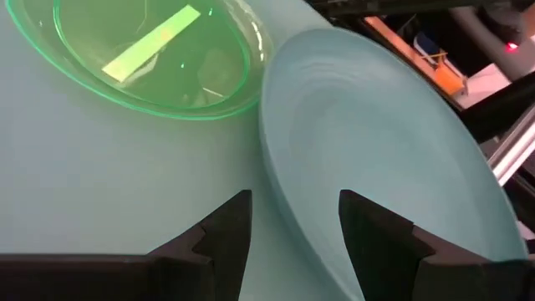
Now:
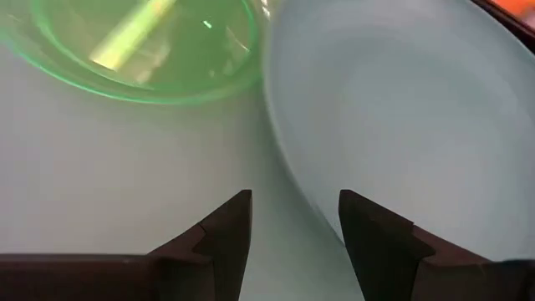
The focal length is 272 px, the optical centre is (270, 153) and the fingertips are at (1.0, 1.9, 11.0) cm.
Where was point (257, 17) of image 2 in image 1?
[253, 60]
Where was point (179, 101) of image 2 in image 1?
[179, 117]
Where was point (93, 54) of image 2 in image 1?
[102, 64]
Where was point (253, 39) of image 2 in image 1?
[246, 76]
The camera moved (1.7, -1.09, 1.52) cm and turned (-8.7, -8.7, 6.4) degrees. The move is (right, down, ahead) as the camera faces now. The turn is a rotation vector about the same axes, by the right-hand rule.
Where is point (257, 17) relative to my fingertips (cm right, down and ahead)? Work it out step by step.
Same point in image 1: (253, 60)
Lens distortion: small
With the camera's turn undone = (253, 60) rotated by (8.7, 8.7, -6.4) degrees = (281, 11)
Shift in x = 281 - 257 = 24 px
Pixels from centre = 281 - 270 = 11 px
Depth = (focal length · move right - pixels from centre · move ahead) / shift = (272 · 1.7 - 11 · 1.52) / 24 = (462.4 - 16.72) / 24 = 445.68 / 24 = 18.6 cm
Right of the camera = (x - centre x) · depth / focal length = (257 - 270) · 18.6 / 272 = -0.9 cm
Down from the camera = (y - centre y) · depth / focal length = (17 - 153) · 18.6 / 272 = -9.3 cm
Offset = (right, down, depth) - fingertips = (-0.9, -9.3, 18.6) - (1.0, 1.9, 11.0) = (-1.9, -11.2, 7.6) cm
Between the fingers? no
